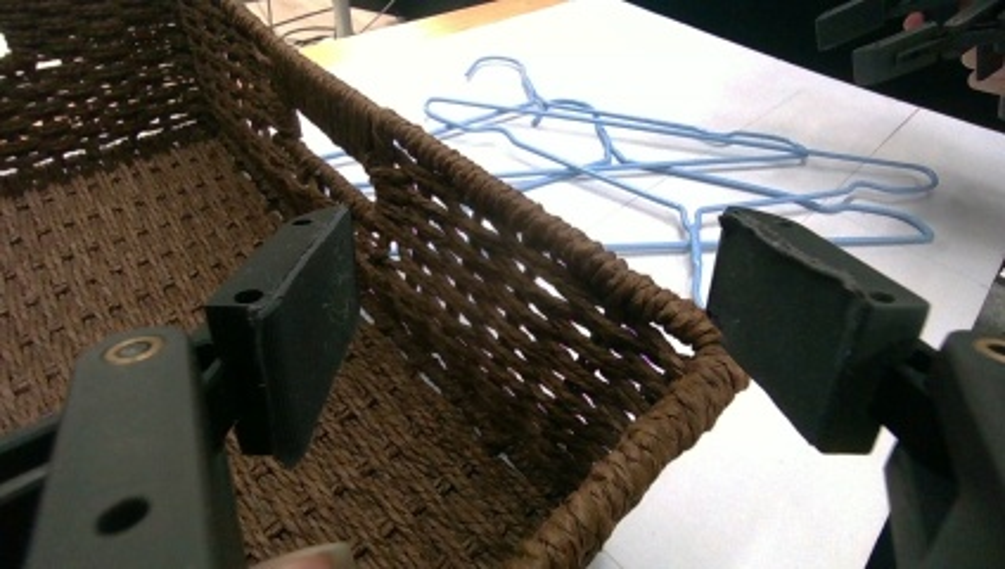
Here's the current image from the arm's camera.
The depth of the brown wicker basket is 186 mm.
